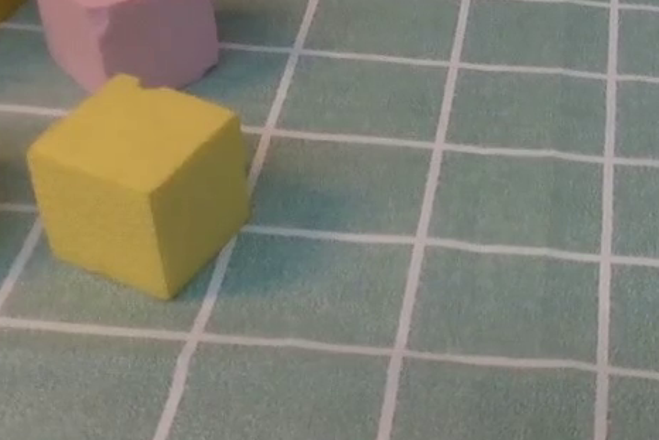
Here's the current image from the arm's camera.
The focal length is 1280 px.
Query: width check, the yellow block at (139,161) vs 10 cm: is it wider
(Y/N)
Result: N
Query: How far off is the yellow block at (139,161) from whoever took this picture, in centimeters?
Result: 29.3 cm
